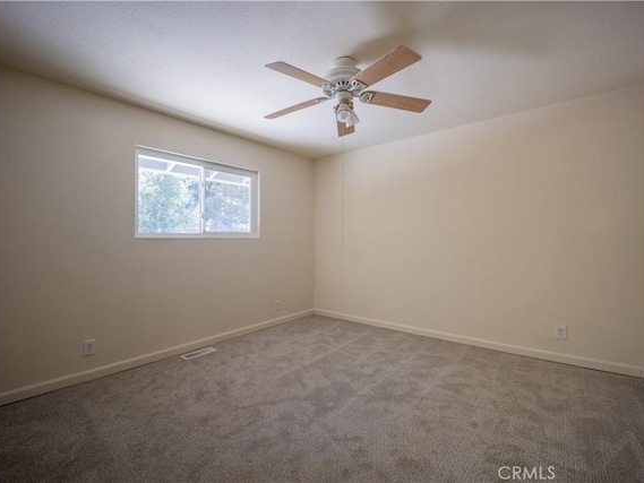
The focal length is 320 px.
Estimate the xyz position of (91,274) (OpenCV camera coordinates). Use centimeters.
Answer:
(-191, 27, 254)

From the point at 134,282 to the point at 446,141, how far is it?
3.52m

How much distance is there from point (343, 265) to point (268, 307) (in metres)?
1.19

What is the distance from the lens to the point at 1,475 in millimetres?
1477

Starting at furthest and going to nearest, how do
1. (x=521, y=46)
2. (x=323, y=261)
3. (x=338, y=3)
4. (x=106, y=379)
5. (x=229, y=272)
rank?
(x=323, y=261), (x=229, y=272), (x=106, y=379), (x=521, y=46), (x=338, y=3)

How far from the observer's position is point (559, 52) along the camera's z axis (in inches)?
83.4

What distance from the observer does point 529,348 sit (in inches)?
122

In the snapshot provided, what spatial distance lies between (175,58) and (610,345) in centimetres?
406

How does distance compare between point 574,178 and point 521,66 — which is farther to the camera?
point 574,178

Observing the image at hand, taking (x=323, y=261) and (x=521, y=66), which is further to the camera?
(x=323, y=261)

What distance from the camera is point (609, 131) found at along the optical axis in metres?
2.74

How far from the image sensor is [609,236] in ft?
8.97

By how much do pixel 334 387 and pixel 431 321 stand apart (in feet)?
5.70

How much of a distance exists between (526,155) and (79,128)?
3977mm

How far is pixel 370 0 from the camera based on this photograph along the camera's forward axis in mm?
1646

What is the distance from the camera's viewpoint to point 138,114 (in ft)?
9.36

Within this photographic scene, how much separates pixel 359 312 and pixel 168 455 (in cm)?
299

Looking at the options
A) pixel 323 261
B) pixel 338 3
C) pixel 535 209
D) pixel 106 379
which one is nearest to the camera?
pixel 338 3

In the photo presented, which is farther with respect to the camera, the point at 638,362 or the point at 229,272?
the point at 229,272

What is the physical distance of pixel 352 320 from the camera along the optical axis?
4371 millimetres

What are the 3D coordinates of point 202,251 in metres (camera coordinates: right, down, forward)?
(-1.30, 0.11, 3.36)

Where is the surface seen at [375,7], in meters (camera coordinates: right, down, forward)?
(0.28, -1.25, 1.69)

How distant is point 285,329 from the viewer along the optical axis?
3.95 m
